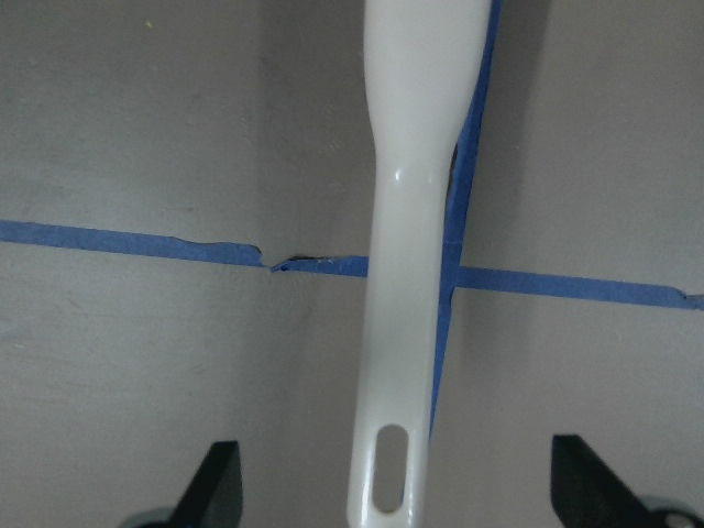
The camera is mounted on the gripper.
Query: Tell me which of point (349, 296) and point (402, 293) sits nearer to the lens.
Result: Point (402, 293).
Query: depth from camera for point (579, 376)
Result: 9.3 inches.
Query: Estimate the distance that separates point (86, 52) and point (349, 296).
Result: 5.8 inches.
